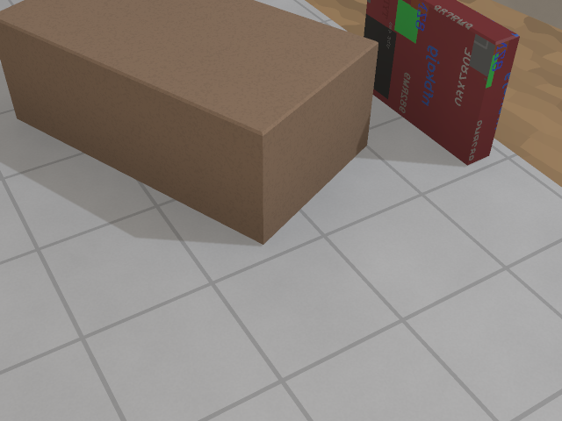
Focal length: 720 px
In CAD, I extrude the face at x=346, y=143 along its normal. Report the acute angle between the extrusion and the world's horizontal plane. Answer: 0°
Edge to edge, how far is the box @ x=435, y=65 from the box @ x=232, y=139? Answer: 2.6 cm
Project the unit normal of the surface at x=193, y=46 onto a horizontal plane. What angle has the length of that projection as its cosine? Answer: 90°
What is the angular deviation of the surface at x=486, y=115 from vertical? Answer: 0°
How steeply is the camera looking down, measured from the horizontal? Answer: 42°
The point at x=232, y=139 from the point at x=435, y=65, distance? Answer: 9.9 cm
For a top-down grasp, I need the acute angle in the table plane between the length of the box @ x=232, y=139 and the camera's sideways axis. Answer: 35°
